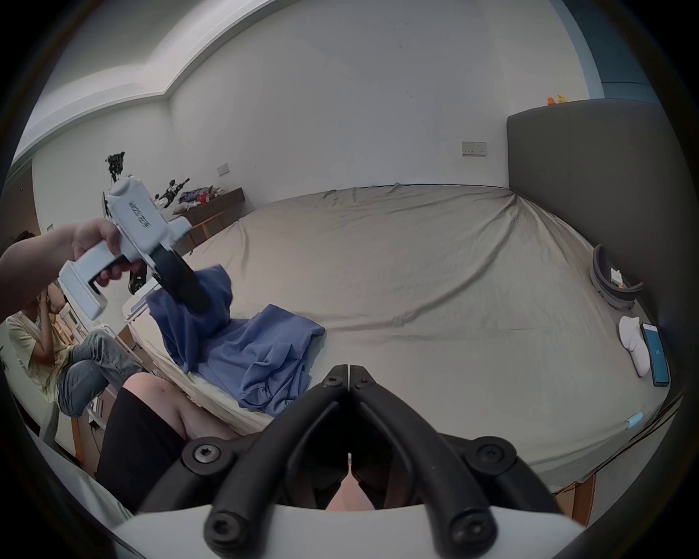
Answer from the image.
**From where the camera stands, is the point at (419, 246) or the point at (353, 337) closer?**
point at (353, 337)

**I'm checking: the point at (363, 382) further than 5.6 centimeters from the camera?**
yes

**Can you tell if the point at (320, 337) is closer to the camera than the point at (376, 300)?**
yes

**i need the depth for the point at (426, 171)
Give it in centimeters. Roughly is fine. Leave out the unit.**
123

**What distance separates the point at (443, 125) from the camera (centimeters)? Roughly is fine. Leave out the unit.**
100

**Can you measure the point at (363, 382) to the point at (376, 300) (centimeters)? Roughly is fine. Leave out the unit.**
31

